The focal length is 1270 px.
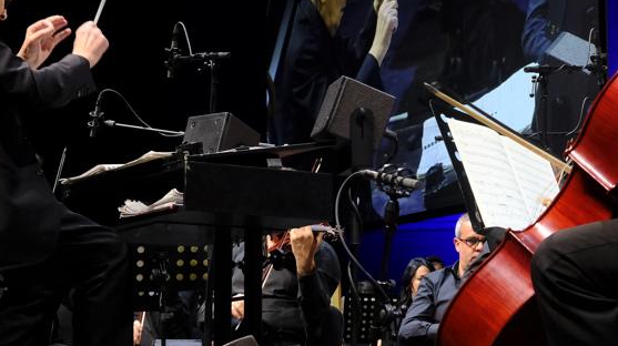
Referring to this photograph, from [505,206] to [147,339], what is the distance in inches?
184

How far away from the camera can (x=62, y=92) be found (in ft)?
13.0

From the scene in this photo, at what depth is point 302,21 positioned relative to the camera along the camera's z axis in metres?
10.6

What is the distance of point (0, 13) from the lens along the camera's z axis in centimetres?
435

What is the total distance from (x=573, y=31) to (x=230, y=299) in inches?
169

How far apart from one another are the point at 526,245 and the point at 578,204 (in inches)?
5.6

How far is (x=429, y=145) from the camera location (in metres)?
9.02

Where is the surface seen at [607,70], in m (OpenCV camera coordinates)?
(1.60, -0.55, 6.71)

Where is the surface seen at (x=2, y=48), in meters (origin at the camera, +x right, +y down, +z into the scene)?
(-0.91, -0.37, 3.92)

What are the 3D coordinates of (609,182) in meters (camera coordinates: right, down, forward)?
(0.57, 0.02, 2.37)

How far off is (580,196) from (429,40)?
6.87 m

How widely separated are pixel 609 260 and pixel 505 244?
42 cm

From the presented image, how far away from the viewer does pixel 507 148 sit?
3480mm

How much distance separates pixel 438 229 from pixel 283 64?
2315 millimetres

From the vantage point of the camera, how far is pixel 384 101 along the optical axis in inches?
172

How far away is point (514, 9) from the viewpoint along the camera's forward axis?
846 centimetres

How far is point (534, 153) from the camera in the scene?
3666mm

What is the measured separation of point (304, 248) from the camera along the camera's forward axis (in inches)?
247
